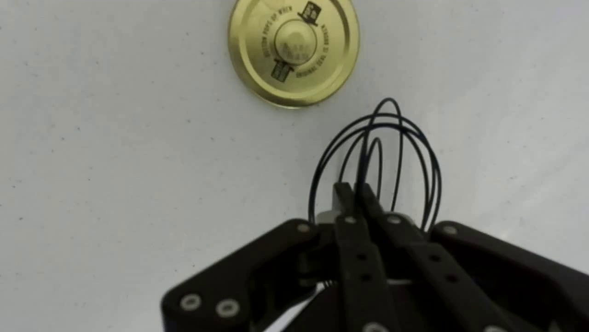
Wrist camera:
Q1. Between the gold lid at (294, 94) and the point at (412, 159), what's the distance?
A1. Around 8.6cm.

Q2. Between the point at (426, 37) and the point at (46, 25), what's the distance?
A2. Around 19.1cm.

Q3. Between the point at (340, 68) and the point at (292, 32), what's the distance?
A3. Around 3.0cm.

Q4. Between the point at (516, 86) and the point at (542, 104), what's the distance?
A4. Around 2.4cm.

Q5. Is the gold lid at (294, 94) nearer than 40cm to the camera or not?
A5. Yes.

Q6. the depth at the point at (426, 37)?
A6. Around 18.7cm.

